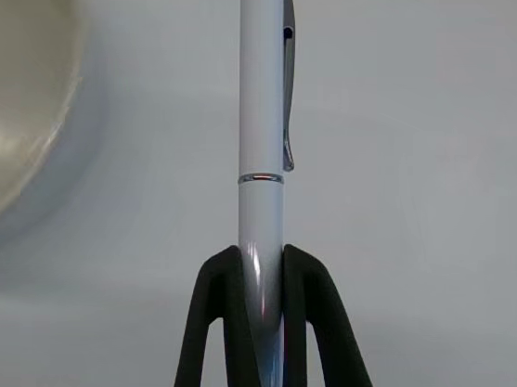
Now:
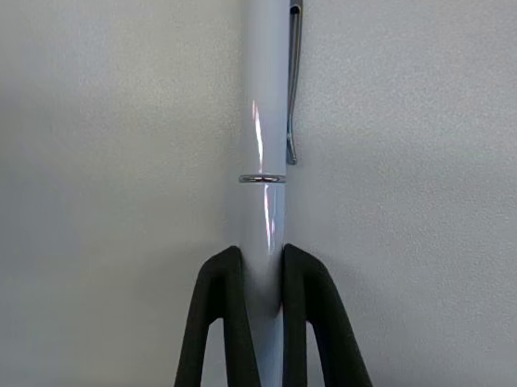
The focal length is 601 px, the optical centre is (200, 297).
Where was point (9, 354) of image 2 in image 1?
[93, 281]
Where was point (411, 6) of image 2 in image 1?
[369, 33]
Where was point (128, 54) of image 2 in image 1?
[184, 62]
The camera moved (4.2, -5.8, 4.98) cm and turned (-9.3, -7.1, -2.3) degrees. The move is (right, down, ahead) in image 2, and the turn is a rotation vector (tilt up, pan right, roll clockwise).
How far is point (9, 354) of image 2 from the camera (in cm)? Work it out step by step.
Same point in image 1: (93, 281)
Lens distortion: small
With the camera's turn undone = (93, 281) rotated by (9.3, 7.1, 2.3) degrees = (170, 180)
Parallax in y = 180 − 354 = -174 px
Pixels from centre = 180 − 297 = -117 px
Depth = (focal length × move down − pixels from centre × move ahead) ÷ parallax = (601 × (-5.8) − (-117) × 4.98) ÷ (-174) = (-3485.8 − (-582.66)) ÷ (-174) = -2903.14 ÷ (-174) = 16.7 cm
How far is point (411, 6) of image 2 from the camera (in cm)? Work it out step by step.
Same point in image 1: (369, 33)
Lens distortion: small
With the camera's turn undone = (369, 33) rotated by (9.3, 7.1, 2.3) degrees = (488, -100)
Parallax in y = -100 − 6 = -106 px
Pixels from centre = -100 − 297 = -397 px
Depth = (focal length × move down − pixels from centre × move ahead) ÷ parallax = (601 × (-5.8) − (-397) × 4.98) ÷ (-106) = (-3485.8 − (-1977.06)) ÷ (-106) = -1508.74 ÷ (-106) = 14.2 cm
